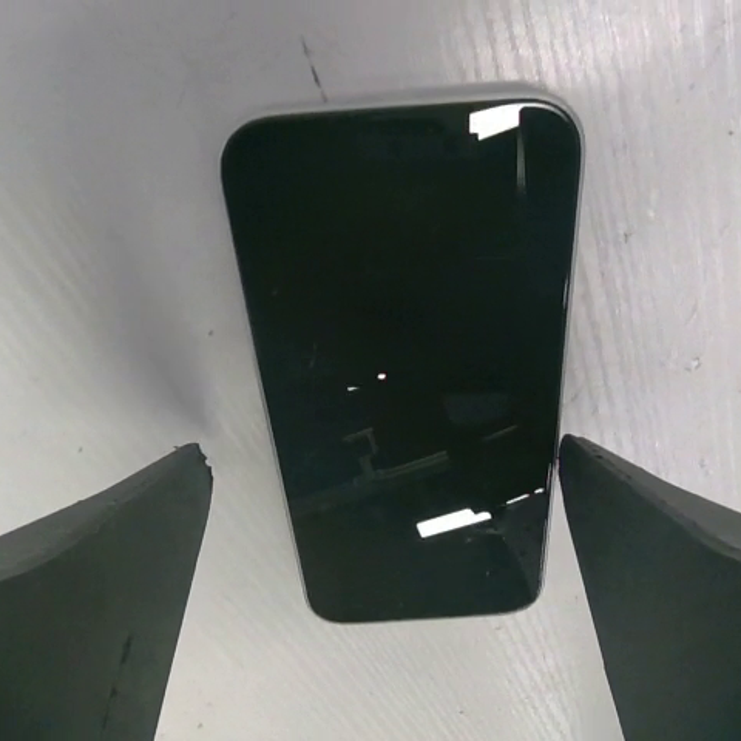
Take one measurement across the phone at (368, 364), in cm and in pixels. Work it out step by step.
Physical span ≈ 7.0 cm
Endpoints: (259, 372), (563, 352)
Apparent span = √((563 − 259)² + (372 − 352)²) = 305 px
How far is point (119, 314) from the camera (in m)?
0.140
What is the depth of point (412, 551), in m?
0.173
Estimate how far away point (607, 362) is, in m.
0.147
